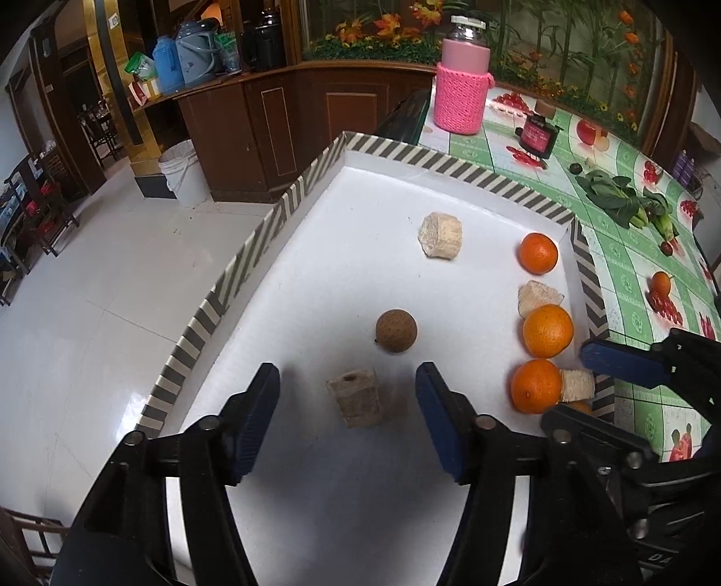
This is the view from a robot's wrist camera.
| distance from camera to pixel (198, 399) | 12.2 cm |
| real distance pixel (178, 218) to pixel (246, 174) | 54.7 cm |
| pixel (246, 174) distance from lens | 129.2 cm |
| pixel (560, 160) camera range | 32.1 cm |
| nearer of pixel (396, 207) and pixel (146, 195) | pixel (396, 207) |
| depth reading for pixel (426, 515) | 9.8 cm |
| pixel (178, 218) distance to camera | 142.6 cm |
